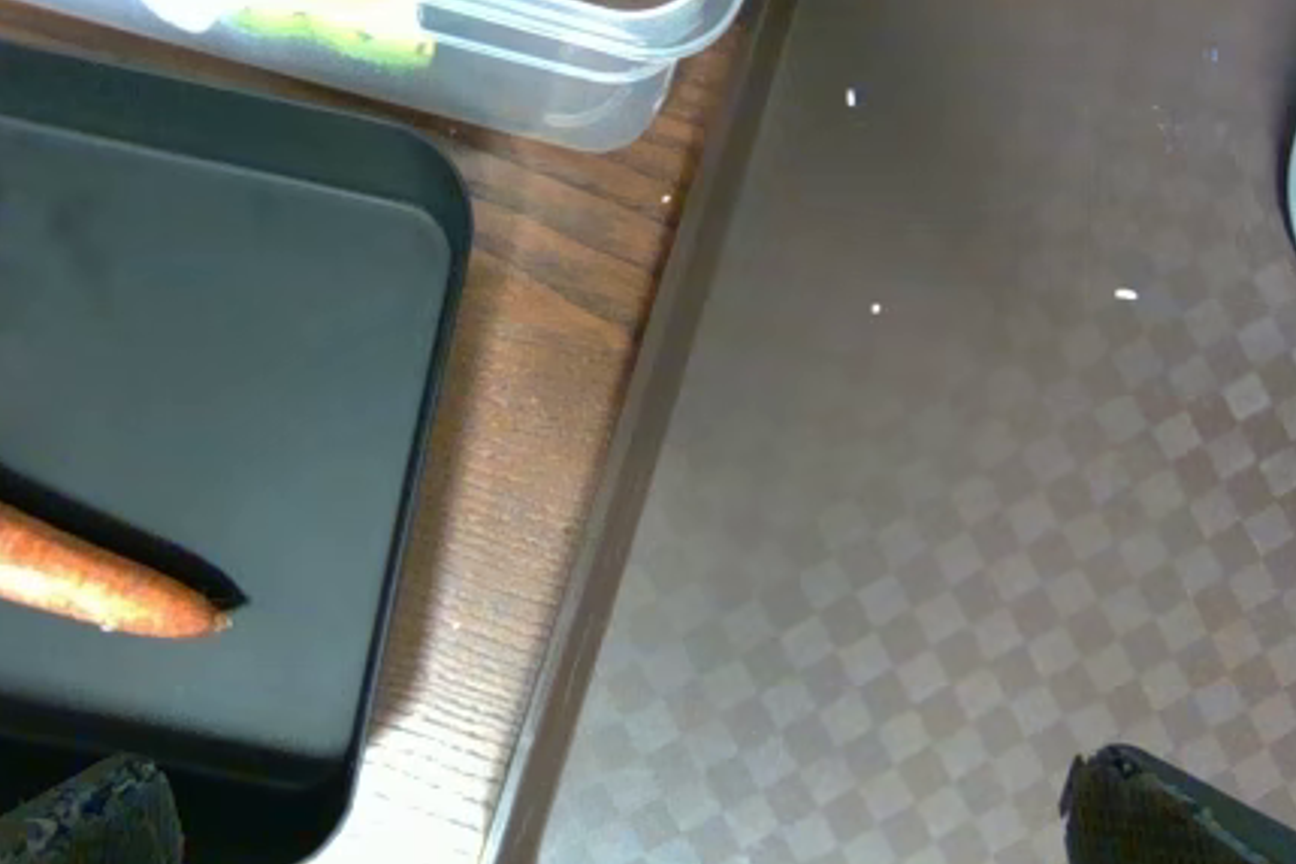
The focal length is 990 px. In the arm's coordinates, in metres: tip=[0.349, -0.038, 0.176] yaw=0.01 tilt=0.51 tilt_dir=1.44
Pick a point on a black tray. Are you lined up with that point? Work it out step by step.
Black tray: at (134, 258)
Going straight down, the gripper lands at: (558, 605)
Error right in the image ≈ -0.121 m
Error up in the image ≈ 0.096 m
Image right, in the arm's axes = (cos(yaw), sin(yaw)) = (cos(0.01), sin(0.01)) = (1.000, 0.010)
Image up, in the arm's axes = (-sin(yaw), cos(yaw)) = (-0.010, 1.000)
Move = error right × image right + error up × image up = -0.121 × (1.000, 0.010) + 0.096 × (-0.010, 1.000) = (-0.122, 0.095) m
New position = tip + move = (0.349, -0.038) + (-0.122, 0.095) = (0.227, 0.057) m
Distance to move = √((-0.122)² + 0.095²) = 0.155 m
Lined up (within 0.02 m)? 0.155 ≥ 0.02, so no
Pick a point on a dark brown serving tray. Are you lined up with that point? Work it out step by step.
Dark brown serving tray: at (1046, 502)
Going straight down, the gripper lands at: (558, 605)
Error right in the image ≈ 0.142 m
Error up in the image ≈ 0.032 m
Image right, in the arm's axes = (cos(yaw), sin(yaw)) = (cos(0.01), sin(0.01)) = (1.000, 0.010)
Image up, in the arm's axes = (-sin(yaw), cos(yaw)) = (-0.010, 1.000)
Move = error right × image right + error up × image up = 0.142 × (1.000, 0.010) + 0.032 × (-0.010, 1.000) = (0.142, 0.033) m
New position = tip + move = (0.349, -0.038) + (0.142, 0.033) = (0.491, -0.005) m
Distance to move = √(0.142² + 0.033²) = 0.146 m
Lined up (within 0.02 m)? 0.146 ≥ 0.02, so no
